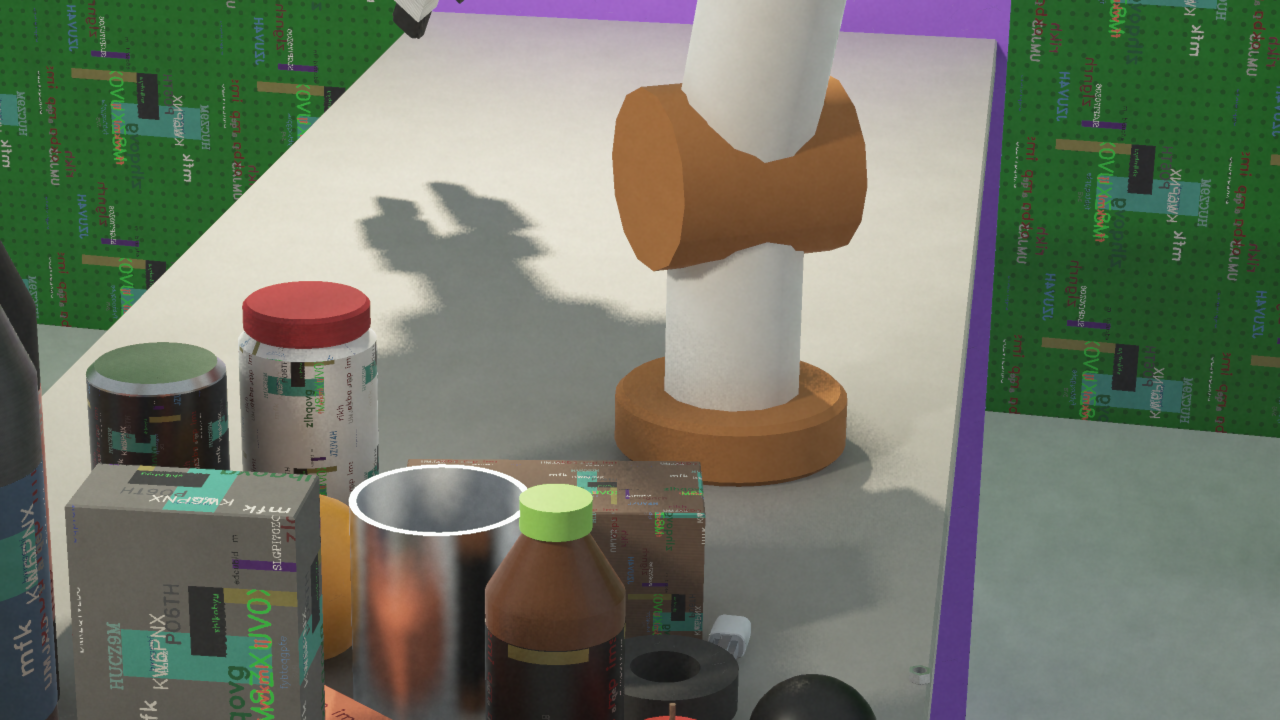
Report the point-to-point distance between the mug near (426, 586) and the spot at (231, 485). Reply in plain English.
The 3D distance between the mug near (426, 586) and the spot at (231, 485) comes to 0.16 metres.

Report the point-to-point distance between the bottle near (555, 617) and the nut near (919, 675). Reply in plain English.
The 3D distance between the bottle near (555, 617) and the nut near (919, 675) comes to 0.23 metres.

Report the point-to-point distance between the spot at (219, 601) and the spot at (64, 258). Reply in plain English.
The 3D distance between the spot at (219, 601) and the spot at (64, 258) comes to 3.08 metres.

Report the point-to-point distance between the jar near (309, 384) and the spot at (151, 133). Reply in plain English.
The 3D distance between the jar near (309, 384) and the spot at (151, 133) comes to 2.68 metres.

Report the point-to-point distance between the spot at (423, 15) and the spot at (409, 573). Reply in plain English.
The 3D distance between the spot at (423, 15) and the spot at (409, 573) comes to 0.78 metres.

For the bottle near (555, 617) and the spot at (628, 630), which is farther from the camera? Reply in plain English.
In terms of distance to the camera, between the bottle near (555, 617) and the spot at (628, 630) the larger belongs to the spot at (628, 630).

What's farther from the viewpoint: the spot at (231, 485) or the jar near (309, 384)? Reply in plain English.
Of the spot at (231, 485) and the jar near (309, 384), the one farther from the camera is the jar near (309, 384).

